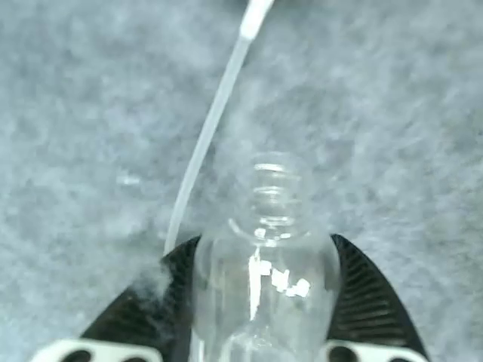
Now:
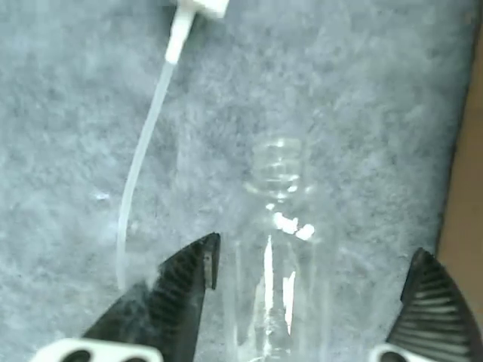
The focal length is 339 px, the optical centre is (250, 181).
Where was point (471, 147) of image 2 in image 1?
out of view
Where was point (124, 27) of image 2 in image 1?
out of view
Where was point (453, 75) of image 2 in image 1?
out of view
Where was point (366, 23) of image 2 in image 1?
out of view
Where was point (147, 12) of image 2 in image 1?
out of view
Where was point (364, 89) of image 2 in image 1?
out of view
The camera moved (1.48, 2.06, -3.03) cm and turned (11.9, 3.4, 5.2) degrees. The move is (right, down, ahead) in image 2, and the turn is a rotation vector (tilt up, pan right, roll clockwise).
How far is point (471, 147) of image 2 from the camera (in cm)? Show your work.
In image 1: out of view, so can't triangulate
Estimated depth ≈ 12.3 cm
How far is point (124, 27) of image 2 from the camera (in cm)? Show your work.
In image 1: out of view, so can't triangulate
Estimated depth ≈ 11.6 cm
